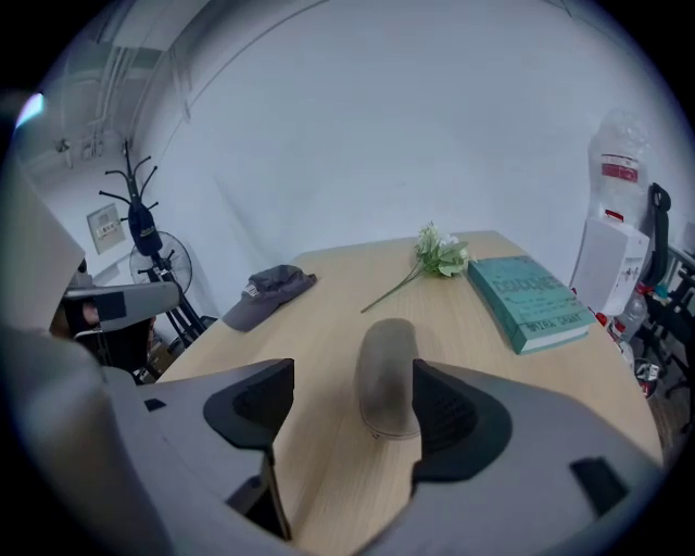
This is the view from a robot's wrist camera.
The point at (282,185) is at a depth of 813 mm.
The 3D distance between the desk at pixel (325,293) and the point at (454,303) comes to 345 mm.
In this image, the depth of the point at (203,293) is roughly 1680 mm.
Comparing how far the desk at pixel (325,293) and the point at (236,267) are from the camera, the farther is the point at (236,267).
Between the point at (282,185) and the point at (466,179), the distance is 925 mm.
Between the point at (454,303) and the point at (466,179), the object deeper in the scene is the point at (466,179).
